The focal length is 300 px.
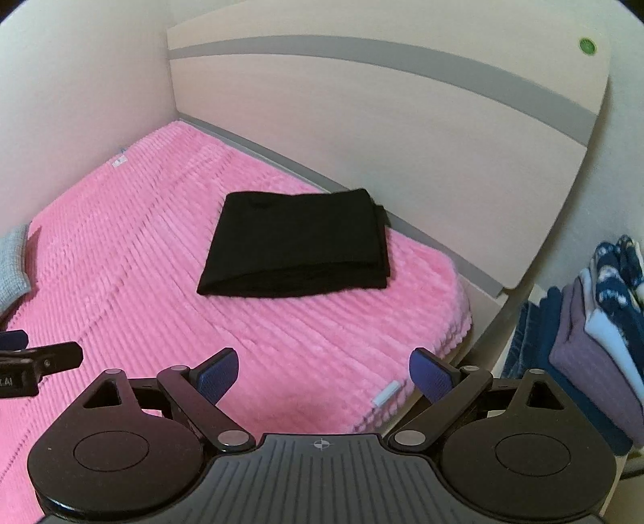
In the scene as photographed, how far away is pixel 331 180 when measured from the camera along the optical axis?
70.2 centimetres

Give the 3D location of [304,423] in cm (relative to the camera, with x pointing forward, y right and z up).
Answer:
(39.4, -1.4, -20.5)

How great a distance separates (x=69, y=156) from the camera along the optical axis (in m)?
0.933

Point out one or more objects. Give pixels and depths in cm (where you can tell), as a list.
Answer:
- grey cloth (14, 266)
- pale headboard (362, 121): 53.4 cm
- bedspread (121, 282): 57.0 cm

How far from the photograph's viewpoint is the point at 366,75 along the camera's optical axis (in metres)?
0.461

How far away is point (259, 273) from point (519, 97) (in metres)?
0.509

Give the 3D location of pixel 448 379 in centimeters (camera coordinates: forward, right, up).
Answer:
(9.3, 4.6, -3.5)

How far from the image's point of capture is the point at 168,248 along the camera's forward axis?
2.030 ft

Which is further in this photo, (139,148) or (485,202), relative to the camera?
(139,148)

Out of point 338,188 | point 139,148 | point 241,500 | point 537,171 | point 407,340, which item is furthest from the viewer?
point 139,148

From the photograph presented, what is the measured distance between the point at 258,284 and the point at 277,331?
0.311 ft

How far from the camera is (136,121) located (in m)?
1.071

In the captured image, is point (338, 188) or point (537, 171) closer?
point (537, 171)

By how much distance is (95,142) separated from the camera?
0.991 m

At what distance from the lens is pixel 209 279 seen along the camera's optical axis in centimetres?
53.5

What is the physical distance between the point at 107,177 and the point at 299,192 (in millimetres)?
831

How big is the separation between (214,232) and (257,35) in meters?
0.544

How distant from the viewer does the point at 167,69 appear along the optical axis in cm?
99.9
